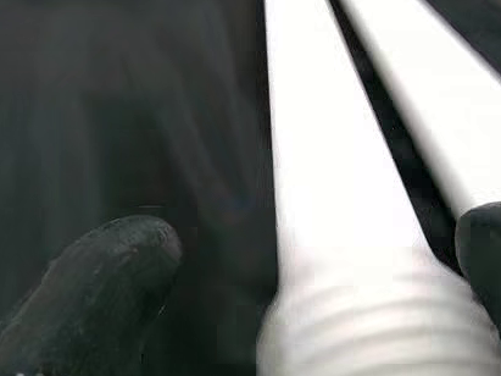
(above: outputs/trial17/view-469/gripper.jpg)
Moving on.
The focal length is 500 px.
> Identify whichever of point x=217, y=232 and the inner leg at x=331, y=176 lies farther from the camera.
point x=217, y=232
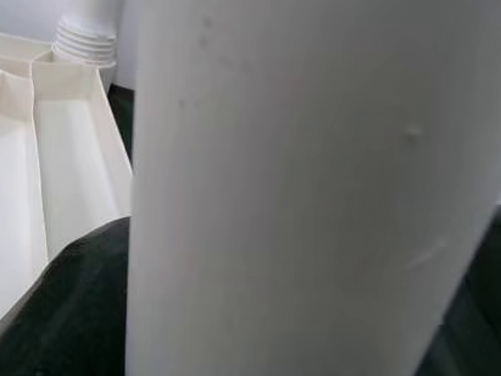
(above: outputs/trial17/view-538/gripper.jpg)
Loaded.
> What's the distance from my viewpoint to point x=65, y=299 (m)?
0.065
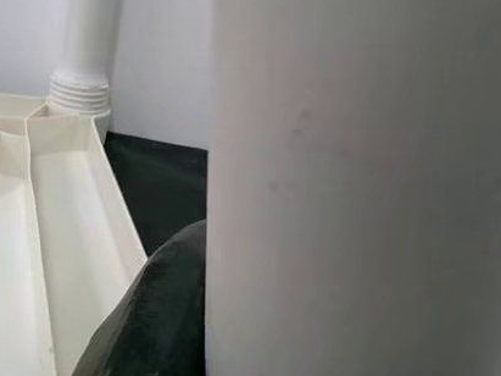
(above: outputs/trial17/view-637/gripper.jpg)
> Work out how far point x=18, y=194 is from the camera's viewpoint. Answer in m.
0.394
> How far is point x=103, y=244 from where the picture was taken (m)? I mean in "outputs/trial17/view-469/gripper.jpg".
0.078
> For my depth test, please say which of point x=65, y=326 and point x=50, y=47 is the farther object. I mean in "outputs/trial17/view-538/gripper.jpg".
point x=50, y=47
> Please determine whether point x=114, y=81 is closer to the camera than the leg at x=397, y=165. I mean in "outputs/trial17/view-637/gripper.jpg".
No
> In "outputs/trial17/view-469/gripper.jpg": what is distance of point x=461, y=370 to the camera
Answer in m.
0.076
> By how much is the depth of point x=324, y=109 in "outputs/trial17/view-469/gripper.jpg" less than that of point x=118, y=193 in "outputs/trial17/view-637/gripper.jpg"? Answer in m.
0.211
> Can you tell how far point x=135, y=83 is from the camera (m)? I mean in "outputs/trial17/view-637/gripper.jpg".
0.528
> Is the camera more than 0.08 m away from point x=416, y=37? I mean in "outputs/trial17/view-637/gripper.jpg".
No
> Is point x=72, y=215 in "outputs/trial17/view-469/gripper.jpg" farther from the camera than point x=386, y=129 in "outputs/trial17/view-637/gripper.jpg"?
Yes
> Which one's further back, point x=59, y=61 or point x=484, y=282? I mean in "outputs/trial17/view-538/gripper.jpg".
point x=59, y=61
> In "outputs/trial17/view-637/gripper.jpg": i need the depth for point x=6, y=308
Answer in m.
0.281
